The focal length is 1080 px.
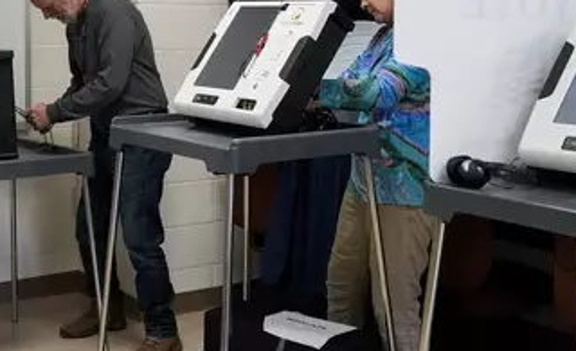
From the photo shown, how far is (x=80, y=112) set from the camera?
3556mm

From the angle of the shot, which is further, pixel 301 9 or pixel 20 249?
pixel 20 249

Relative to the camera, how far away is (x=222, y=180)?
433 cm

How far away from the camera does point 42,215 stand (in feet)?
14.9

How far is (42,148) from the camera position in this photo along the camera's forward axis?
141 inches

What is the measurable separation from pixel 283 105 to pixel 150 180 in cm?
136

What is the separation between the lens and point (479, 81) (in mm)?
1970

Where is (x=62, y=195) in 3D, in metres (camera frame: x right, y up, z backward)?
(-0.93, -0.08, -4.57)

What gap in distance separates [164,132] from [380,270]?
2.08 ft

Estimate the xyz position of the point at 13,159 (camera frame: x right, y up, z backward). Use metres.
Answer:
(-0.83, 0.05, -3.37)

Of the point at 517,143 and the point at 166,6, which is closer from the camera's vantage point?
the point at 517,143

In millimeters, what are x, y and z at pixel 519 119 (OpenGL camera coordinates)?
(442, 107, -2027)

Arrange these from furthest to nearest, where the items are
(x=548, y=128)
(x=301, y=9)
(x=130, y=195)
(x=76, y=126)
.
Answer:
1. (x=76, y=126)
2. (x=130, y=195)
3. (x=301, y=9)
4. (x=548, y=128)

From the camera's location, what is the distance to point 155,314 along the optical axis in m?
3.77

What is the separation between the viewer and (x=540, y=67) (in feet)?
6.70

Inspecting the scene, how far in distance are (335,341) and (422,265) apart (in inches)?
15.7

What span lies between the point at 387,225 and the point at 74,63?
4.97 feet

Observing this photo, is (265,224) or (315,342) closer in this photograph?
(315,342)

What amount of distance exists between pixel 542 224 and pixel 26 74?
3110 mm

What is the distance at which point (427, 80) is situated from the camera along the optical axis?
2.64 m

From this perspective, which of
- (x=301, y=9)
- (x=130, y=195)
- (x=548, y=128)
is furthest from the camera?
(x=130, y=195)

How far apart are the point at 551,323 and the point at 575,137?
167cm

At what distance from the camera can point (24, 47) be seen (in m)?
4.36
